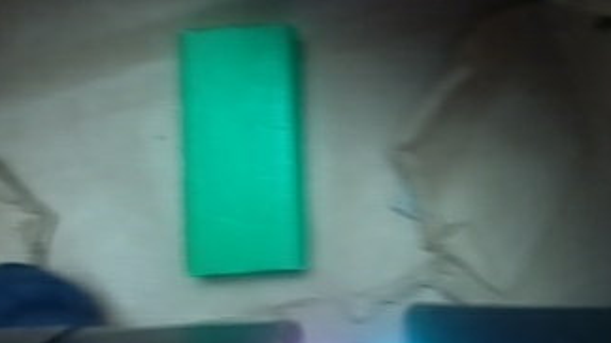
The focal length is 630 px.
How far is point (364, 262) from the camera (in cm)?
17.2
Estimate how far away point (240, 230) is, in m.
0.16
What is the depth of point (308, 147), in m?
0.18
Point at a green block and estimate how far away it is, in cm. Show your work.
Location: (246, 217)
Edge pixels: (236, 29), (246, 272)
Apparent span = sqrt((246 - 236)^2 + (272 - 29)^2) = 243 px
True span ≈ 6.5 cm
Depth = focal length * true span / apparent span = 630 * 6.5 / 243 = 16.9 cm
